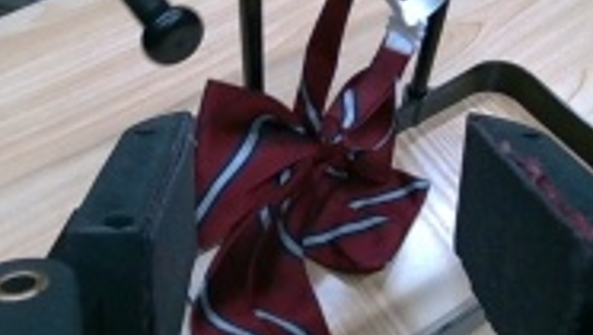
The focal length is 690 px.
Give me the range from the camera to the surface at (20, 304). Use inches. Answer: About 2.5 inches from the camera.
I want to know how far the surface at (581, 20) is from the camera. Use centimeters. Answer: Its depth is about 40.8 centimeters.
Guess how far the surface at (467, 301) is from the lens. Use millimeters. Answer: Looks like 296 millimeters.
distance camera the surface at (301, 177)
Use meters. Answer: Estimated at 0.267 meters.
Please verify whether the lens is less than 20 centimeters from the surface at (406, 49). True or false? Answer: False
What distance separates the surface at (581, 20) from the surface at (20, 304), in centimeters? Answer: That's roughly 40.6 centimeters.
